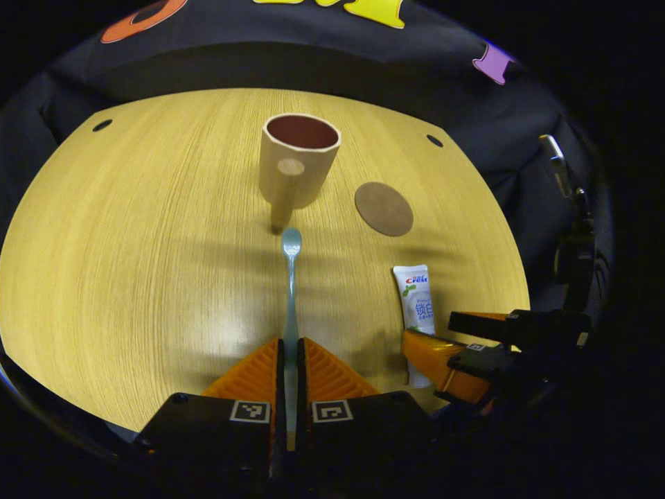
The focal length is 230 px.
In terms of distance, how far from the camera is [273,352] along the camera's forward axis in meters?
0.123

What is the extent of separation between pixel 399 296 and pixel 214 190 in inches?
9.43

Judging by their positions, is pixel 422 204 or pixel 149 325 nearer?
pixel 149 325

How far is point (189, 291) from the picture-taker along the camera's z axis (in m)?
0.159

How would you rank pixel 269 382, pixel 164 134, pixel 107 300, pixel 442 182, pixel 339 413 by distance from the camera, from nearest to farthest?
pixel 339 413 < pixel 269 382 < pixel 107 300 < pixel 164 134 < pixel 442 182

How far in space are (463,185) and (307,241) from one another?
0.389 m

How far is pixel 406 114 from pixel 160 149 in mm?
644

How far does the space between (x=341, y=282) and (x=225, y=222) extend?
0.132 meters

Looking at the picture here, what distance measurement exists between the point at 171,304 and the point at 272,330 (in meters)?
0.093

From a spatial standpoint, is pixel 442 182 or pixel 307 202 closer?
pixel 307 202

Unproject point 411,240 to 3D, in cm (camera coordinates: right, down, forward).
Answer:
(9.7, -1.2, 25.9)

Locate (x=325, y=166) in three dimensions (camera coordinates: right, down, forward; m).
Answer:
(-0.004, -0.085, 0.188)

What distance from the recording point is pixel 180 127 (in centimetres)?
25.7

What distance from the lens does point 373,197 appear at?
27.0 cm

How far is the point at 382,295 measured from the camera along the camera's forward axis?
21.3cm

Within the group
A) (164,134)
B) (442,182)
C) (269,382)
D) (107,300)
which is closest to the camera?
(269,382)

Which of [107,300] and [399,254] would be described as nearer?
[107,300]

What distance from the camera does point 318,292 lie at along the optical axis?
19.5cm

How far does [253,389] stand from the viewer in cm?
7.9

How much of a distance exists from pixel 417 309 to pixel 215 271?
0.193m

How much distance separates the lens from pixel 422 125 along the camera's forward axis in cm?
52.2

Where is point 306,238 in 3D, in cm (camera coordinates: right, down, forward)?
(-2.5, -1.2, 21.6)

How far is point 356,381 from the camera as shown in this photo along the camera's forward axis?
0.093 meters
